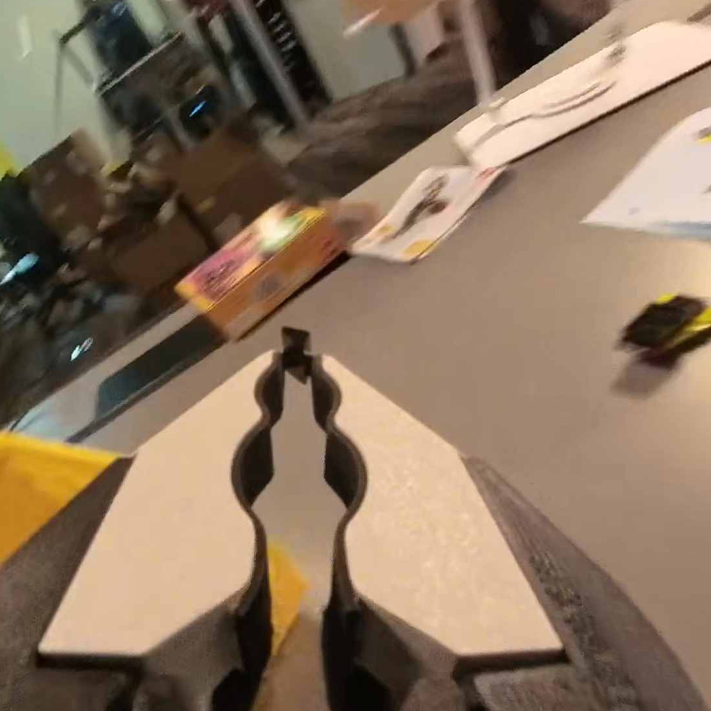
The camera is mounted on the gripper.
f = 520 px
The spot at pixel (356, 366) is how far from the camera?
40.4 cm

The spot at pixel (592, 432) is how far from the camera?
26.9 cm

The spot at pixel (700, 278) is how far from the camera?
31.9 cm

